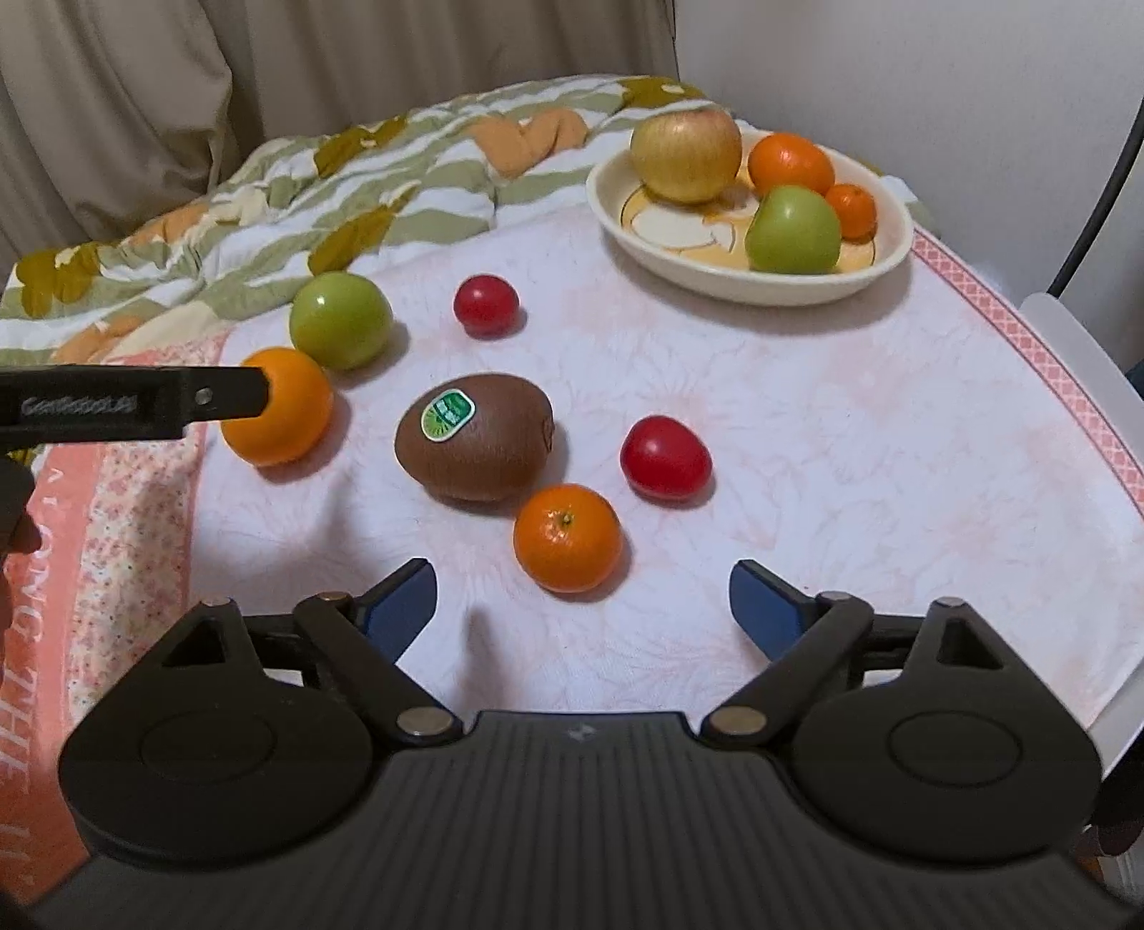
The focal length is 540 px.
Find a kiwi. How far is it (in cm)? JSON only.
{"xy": [474, 435], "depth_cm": 18.6}
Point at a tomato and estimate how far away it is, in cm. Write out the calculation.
Pixel: (666, 458)
Opposite edges: (622, 444), (711, 479)
Apparent span = sqrt((711 - 622)^2 + (479 - 444)^2) = 96 px
Physical span ≈ 3.6 cm
Depth = focal length * physical span / apparent span = 540 * 3.6 / 96 = 20.2 cm
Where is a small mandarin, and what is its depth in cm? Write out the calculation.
Pixel: (567, 539)
Opposite edges: (513, 539), (623, 539)
Apparent span = 623 - 513 = 110 px
Physical span ≈ 3.8 cm
Depth = focal length * physical span / apparent span = 540 * 3.8 / 110 = 18.7 cm
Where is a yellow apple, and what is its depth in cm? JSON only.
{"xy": [687, 156], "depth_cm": 28.3}
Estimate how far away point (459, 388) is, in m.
0.196
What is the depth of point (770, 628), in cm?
11.4
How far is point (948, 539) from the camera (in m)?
0.181
